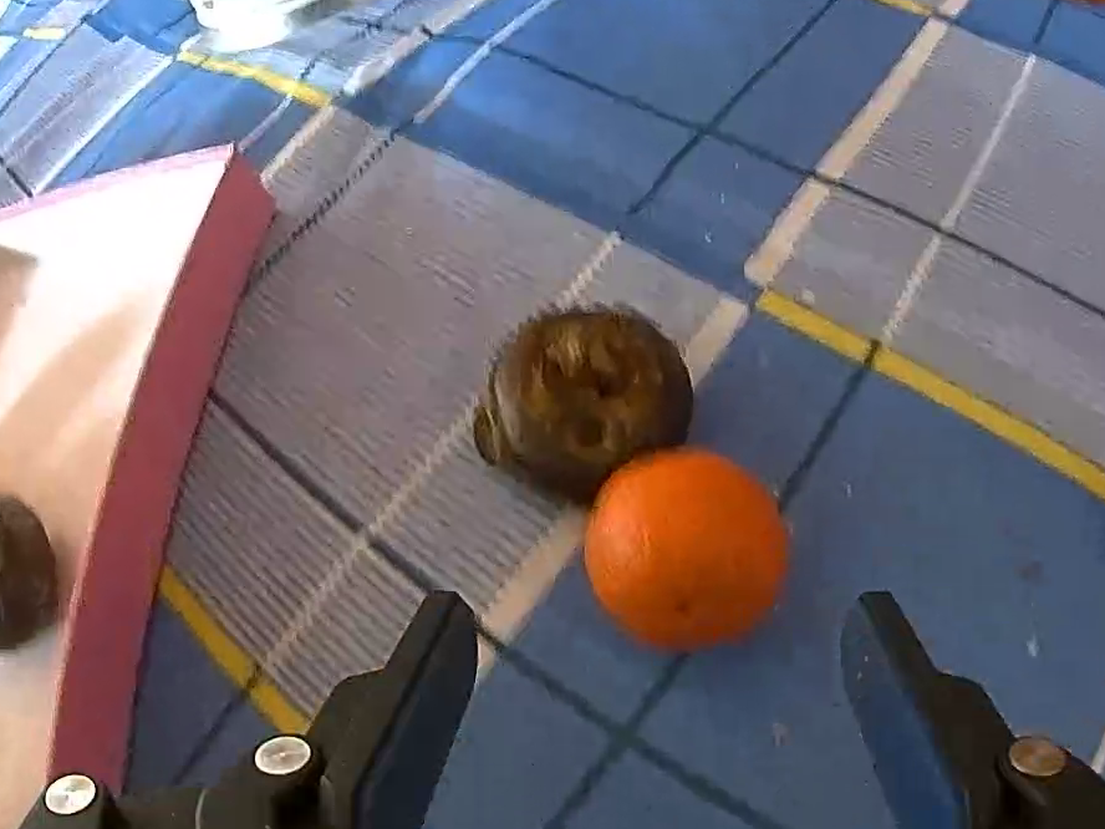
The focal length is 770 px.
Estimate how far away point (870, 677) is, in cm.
9.7
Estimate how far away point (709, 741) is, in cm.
14.9
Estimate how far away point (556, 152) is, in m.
0.231
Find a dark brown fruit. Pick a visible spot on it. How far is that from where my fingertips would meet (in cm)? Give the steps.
Where the fingertips would meet: at (663, 611), depth: about 12.9 cm
Dark brown fruit: at (586, 392), depth: about 16.4 cm
Forward = object depth - fingertip depth = 16.4 - 12.9 = 3.5 cm
Right of the fingertips: about -1.6 cm
Down from the fingertips: about -3.8 cm
Distance = sqrt(forward^2 + right^2 + down^2) = sqrt(3.5^2 + (-1.6)^2 + (-3.8)^2) = 5.4 cm
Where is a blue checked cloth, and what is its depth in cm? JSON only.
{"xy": [981, 258], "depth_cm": 20.0}
